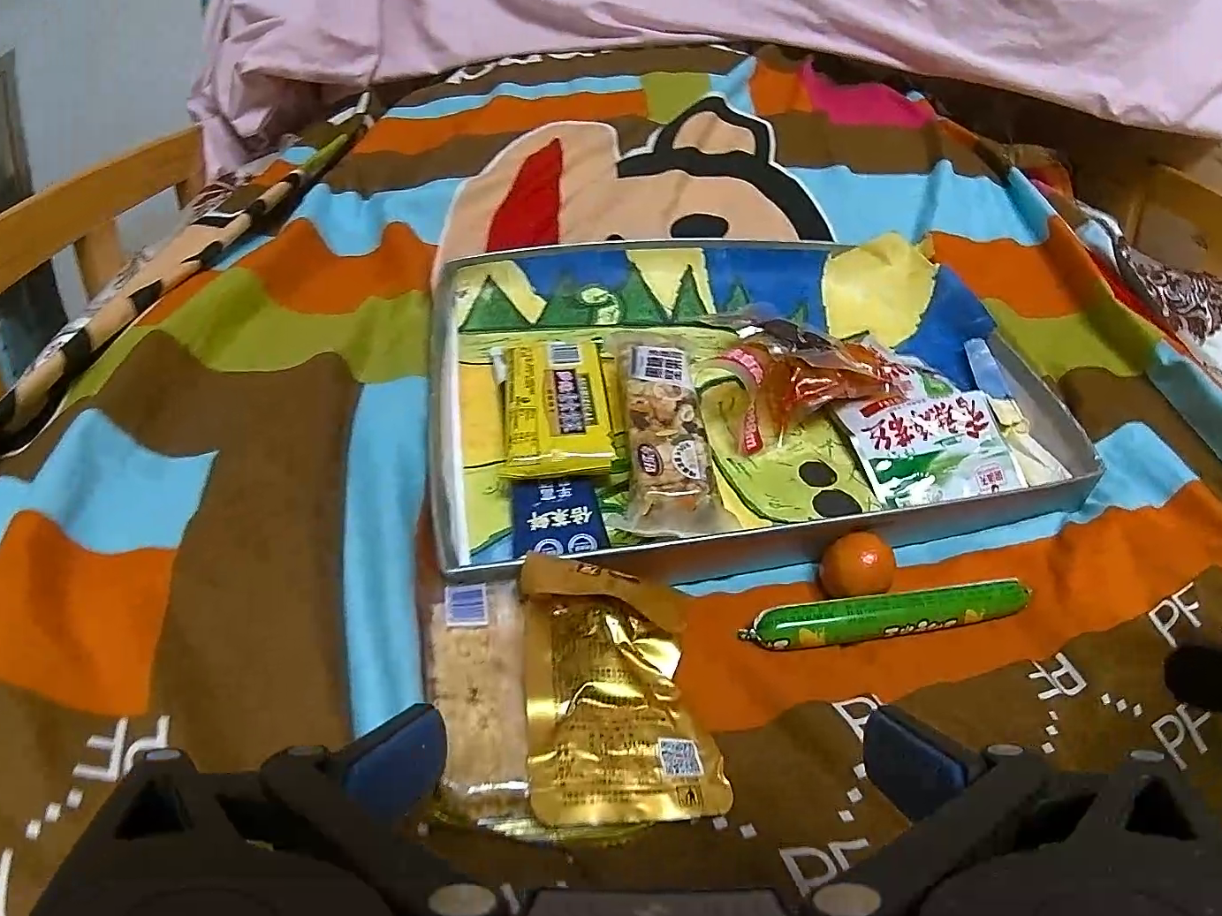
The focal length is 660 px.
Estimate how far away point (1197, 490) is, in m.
0.290
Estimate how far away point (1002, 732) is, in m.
0.219
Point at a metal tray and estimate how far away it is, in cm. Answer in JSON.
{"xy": [771, 547], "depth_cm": 27.5}
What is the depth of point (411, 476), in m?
0.273
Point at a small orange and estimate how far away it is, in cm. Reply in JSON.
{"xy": [860, 563], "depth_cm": 27.0}
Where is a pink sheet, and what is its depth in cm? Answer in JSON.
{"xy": [305, 41], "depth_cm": 46.1}
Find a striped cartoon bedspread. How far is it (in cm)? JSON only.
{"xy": [201, 563], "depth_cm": 20.1}
